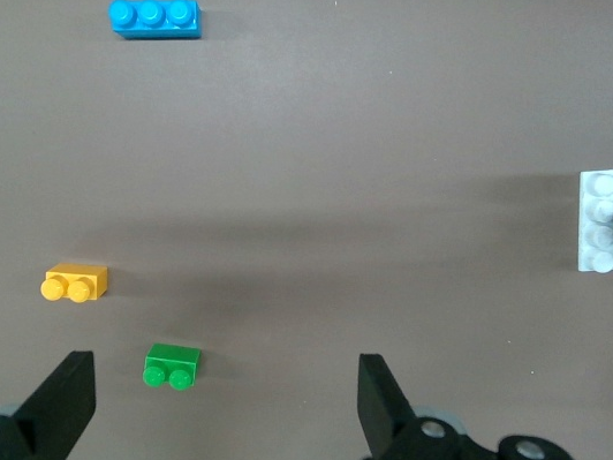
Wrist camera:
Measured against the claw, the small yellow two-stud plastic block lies left.
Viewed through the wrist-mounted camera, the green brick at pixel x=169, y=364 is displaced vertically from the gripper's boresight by 18 cm down.
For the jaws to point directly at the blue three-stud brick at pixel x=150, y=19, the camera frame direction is up.
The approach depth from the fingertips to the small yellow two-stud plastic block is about 35 cm.
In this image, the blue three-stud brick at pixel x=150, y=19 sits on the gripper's left.
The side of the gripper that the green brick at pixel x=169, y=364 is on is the left.
